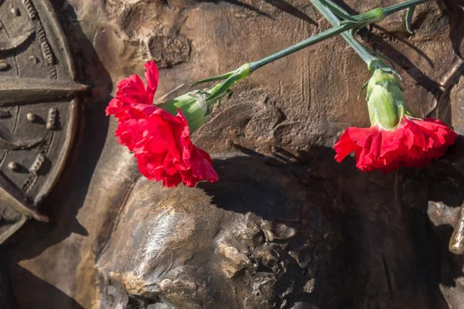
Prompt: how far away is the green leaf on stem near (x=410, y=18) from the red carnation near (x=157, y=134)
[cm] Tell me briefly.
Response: That's roughly 15.9 cm.

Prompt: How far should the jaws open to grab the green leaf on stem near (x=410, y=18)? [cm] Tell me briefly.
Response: My estimate is 0.3 cm.

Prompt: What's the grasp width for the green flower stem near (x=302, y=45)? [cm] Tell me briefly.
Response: Close to 0.4 cm.

